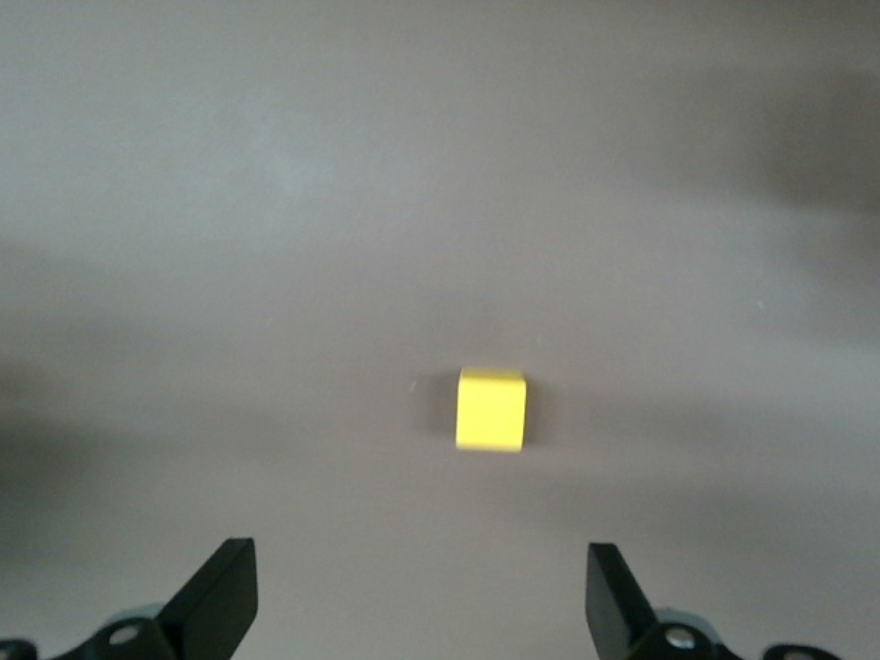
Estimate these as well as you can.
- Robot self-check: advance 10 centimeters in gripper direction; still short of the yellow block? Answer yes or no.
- Yes
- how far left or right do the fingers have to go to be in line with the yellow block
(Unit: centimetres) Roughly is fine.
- Just about 3 centimeters right.
